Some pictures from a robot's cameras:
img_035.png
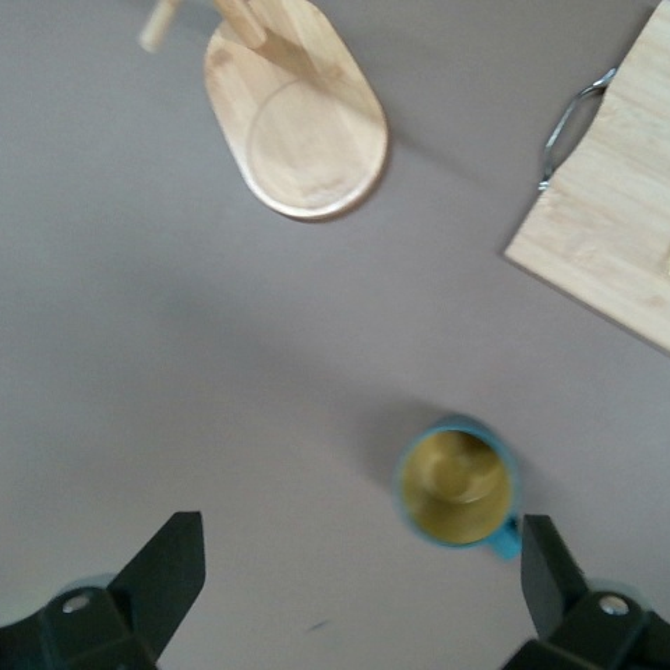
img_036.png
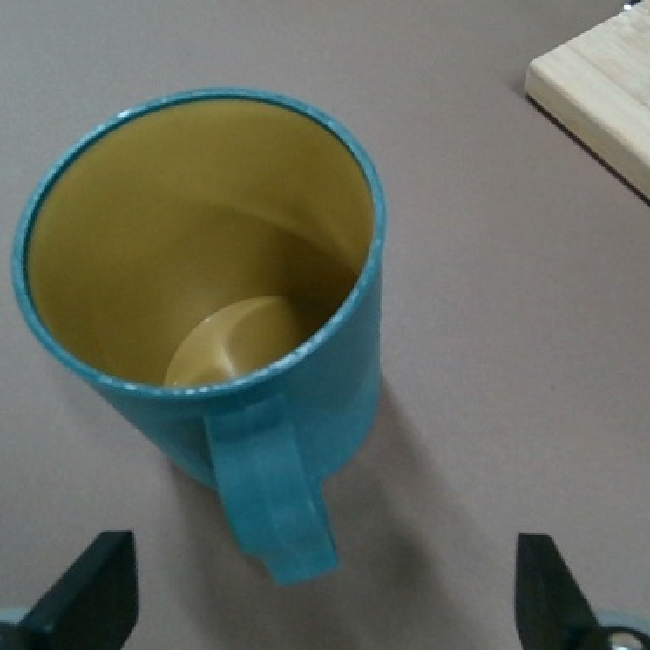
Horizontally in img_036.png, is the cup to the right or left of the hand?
left
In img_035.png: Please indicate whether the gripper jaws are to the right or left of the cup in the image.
left
